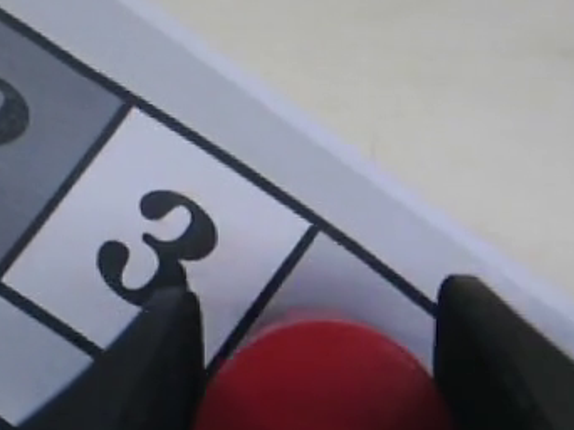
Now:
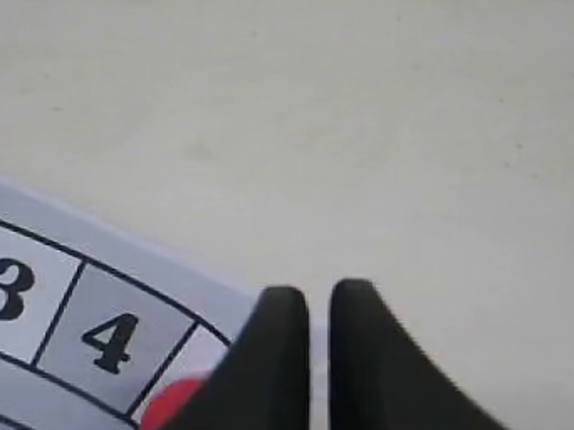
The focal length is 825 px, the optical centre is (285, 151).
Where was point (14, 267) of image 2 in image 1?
[180, 211]
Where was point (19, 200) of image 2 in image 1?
[209, 87]
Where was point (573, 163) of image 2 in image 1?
out of view
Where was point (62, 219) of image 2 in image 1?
[284, 138]
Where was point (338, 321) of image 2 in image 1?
on the gripper
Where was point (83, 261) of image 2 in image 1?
[309, 225]
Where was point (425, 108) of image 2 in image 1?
out of view
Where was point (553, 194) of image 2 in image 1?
out of view
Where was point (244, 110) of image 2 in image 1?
out of view
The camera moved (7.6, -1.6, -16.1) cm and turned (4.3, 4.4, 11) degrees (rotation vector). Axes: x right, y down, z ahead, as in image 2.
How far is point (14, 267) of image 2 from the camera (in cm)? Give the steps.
Match in image 1: (180, 211)
Lens distortion: small
With the camera's turn undone = (180, 211) rotated by (-4.3, -4.4, -11) degrees = (134, 300)
Disparity in x = 134 - 14 = 120 px
Pixels from centre = 134 - 285 = -151 px
Depth = (focal length * move right - pixels from centre * move ahead) / disparity = (825 * 7.6 - (-151) * (-16.1)) / 120 = (6270 - 2431.1) / 120 = 3838.9 / 120 = 32.0 cm
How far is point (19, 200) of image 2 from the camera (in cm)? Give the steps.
Match in image 1: (209, 87)
Lens distortion: small
With the camera's turn undone = (209, 87) rotated by (-4.3, -4.4, -11) degrees = (140, 170)
Disparity in x = 140 - 19 = 121 px
Pixels from centre = 140 - 285 = -145 px
Depth = (focal length * move right - pixels from centre * move ahead) / disparity = (825 * 7.6 - (-145) * (-16.1)) / 121 = (6270 - 2334.5) / 121 = 3935.5 / 121 = 32.5 cm
